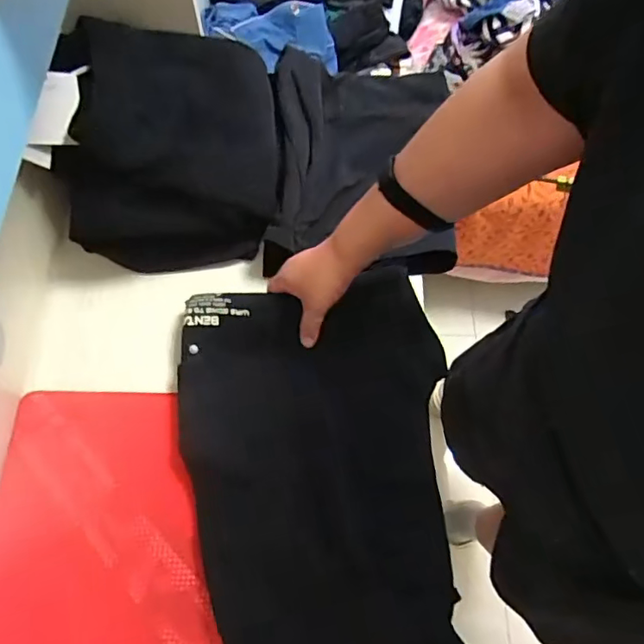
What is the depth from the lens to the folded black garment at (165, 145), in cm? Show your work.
Edges: (165, 31), (165, 273)
Physical span parallel to the image plane ≈ 33.1 cm
Apparent span = 273 - 31 = 242 px
Focal length ≈ 520 px
Depth = focal length * physical span / apparent span = 520 * 33.1 / 242 = 71.1 cm
